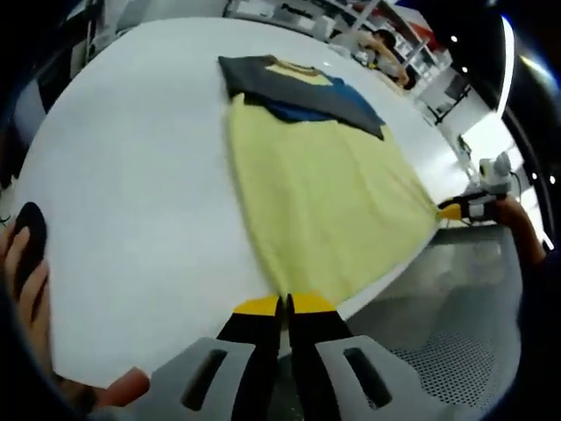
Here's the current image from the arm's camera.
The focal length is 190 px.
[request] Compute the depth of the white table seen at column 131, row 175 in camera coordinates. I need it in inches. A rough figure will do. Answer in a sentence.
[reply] The camera sees the white table seen at column 131, row 175 at a depth of 5 in.
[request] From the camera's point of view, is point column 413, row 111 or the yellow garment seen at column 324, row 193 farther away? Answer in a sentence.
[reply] As for the yellow garment seen at column 324, row 193 and point column 413, row 111, the farther away is point column 413, row 111.
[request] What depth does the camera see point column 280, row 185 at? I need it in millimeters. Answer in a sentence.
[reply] Point column 280, row 185 appears at a camera distance of 164 mm.
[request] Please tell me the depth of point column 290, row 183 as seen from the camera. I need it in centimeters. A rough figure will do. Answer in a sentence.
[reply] Along the camera's viewing axis, point column 290, row 183 is 17 cm out.
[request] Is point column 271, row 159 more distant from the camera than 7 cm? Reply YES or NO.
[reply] YES
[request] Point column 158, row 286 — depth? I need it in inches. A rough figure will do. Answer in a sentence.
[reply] The distance from the camera to point column 158, row 286 is 4 in.
